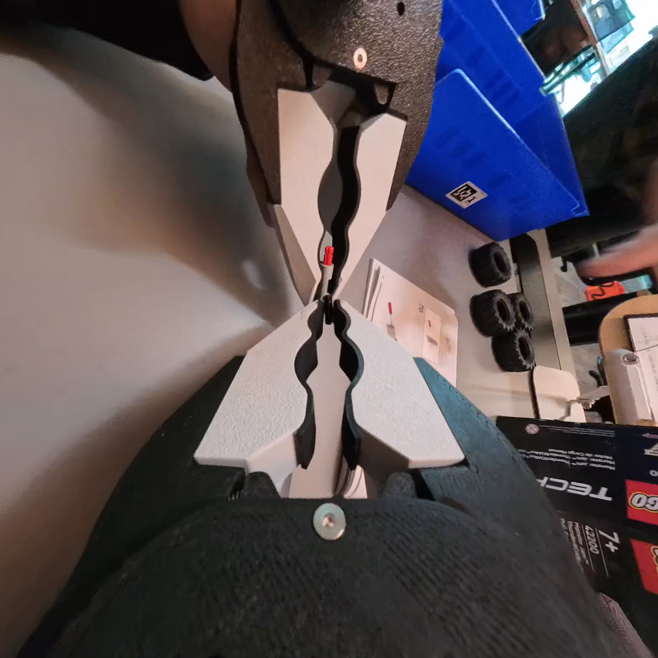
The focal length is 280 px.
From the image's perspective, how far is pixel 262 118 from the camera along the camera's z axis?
106 millimetres

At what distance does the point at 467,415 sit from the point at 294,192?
11.1 cm

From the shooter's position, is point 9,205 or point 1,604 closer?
point 1,604

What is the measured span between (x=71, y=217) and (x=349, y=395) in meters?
0.167

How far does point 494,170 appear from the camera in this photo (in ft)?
0.949

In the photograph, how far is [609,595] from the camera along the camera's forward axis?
19.2 centimetres

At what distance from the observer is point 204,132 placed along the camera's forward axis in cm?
19.2

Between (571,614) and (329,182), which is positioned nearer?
(571,614)

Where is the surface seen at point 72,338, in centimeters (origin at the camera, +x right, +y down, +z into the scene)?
(-12.1, 0.4, 13.0)

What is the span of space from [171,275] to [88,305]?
0.041m

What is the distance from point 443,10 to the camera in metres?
0.317

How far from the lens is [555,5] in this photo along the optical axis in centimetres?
222.3

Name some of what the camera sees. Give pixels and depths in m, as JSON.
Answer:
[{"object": "black lego box", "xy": [587, 480], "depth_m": 0.220}]

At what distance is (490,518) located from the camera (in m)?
0.054

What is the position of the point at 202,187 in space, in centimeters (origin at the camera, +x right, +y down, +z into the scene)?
(-8.3, -9.3, 18.2)

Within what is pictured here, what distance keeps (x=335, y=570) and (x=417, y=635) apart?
13 mm

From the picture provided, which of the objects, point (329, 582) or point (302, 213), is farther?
point (302, 213)

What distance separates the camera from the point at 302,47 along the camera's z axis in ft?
0.323
